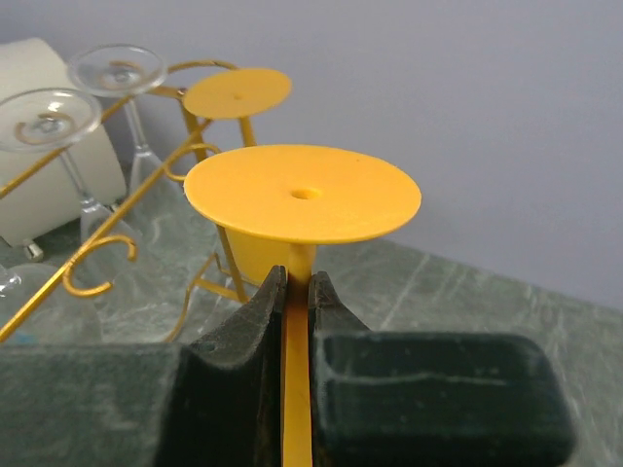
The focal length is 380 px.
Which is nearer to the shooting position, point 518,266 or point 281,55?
point 281,55

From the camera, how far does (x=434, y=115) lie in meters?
0.450

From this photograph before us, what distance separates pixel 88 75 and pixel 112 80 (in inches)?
0.67

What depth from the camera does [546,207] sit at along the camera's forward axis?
48.6 cm

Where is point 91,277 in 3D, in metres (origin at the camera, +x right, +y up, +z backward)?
(-0.320, -0.066, -0.536)

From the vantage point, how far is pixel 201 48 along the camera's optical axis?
0.488 metres

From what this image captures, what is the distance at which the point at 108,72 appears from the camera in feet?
0.949

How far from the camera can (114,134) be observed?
68.1cm

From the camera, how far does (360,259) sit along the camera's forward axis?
0.607 meters

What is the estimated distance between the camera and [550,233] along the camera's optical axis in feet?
1.682

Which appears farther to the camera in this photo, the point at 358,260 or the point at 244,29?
the point at 358,260

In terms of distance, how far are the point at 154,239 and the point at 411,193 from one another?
565 millimetres

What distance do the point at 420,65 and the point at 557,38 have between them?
0.419ft

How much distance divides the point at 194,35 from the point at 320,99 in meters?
0.178

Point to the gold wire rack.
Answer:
(68, 270)

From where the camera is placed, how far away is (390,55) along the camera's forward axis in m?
0.418

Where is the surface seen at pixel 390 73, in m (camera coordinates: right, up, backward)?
(0.082, 0.178, -0.432)

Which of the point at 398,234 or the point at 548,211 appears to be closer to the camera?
the point at 548,211
